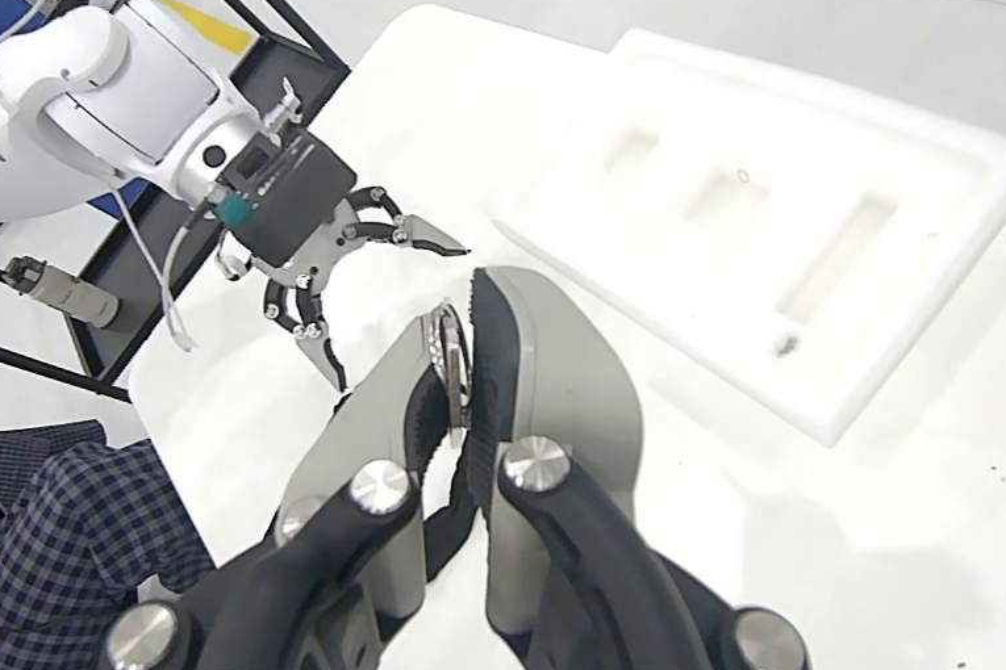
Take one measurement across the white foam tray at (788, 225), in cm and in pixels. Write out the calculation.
Physical size ≈ 21.1 cm
Edge pixels: (668, 341), (837, 83)
Apparent size = sqrt((837 - 668)^2 + (341 - 83)^2) = 308 px
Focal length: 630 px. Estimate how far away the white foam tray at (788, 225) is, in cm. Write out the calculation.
Depth = focal length * physical size / apparent size = 630 * 21.1 / 308 = 43.2 cm
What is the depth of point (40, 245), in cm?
252.6
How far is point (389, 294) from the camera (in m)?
0.605
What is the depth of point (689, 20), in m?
1.299
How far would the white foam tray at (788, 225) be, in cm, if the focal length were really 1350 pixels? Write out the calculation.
Depth = focal length * physical size / apparent size = 1350 * 21.1 / 308 = 92.5 cm
